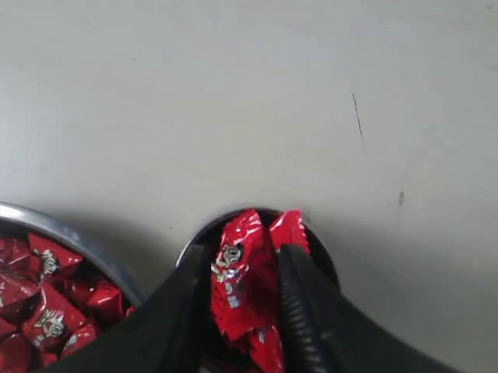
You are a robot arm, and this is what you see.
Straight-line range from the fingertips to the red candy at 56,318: 0.13 meters.
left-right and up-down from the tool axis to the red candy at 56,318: Left 0.10 meters / down 0.07 meters.
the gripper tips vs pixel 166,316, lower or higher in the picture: Higher.
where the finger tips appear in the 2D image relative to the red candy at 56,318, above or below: Above.
